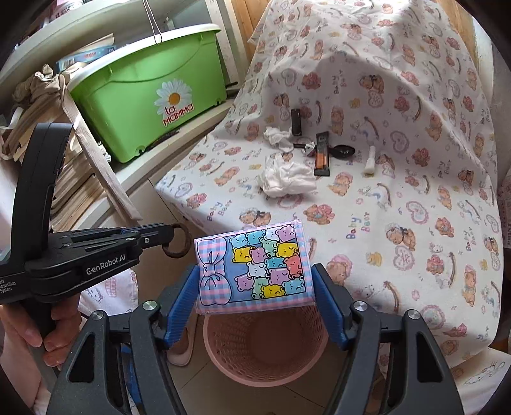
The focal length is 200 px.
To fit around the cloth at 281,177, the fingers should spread 3 inches.
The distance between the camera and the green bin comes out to 13 inches.
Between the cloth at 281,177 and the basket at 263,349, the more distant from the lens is the basket.
